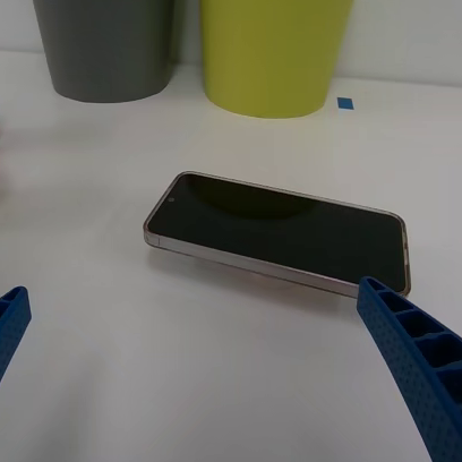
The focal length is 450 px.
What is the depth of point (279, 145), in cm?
46.7
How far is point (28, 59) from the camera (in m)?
0.700
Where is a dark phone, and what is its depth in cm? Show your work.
Pixel: (277, 231)
Opposite edges: (153, 208), (409, 263)
Size in pixels = √((409 − 153)² + (263 − 208)²) = 262 px
Actual size ≈ 16.3 cm
Depth = focal length × actual size ÷ size in pixels = 450 × 16.3 ÷ 262 = 28.0 cm
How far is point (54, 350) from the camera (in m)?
0.249
